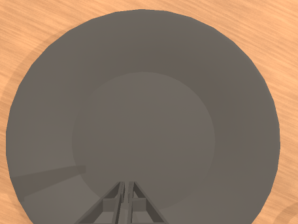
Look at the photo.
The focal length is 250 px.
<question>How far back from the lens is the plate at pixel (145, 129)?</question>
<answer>That's 206 millimetres.</answer>
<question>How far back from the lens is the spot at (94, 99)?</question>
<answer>That's 200 millimetres.</answer>
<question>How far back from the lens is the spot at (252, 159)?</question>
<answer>That's 202 millimetres.</answer>
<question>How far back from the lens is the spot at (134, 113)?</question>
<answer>That's 203 millimetres.</answer>
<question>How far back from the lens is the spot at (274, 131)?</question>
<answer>That's 192 millimetres.</answer>
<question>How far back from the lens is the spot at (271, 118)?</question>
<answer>That's 191 millimetres.</answer>
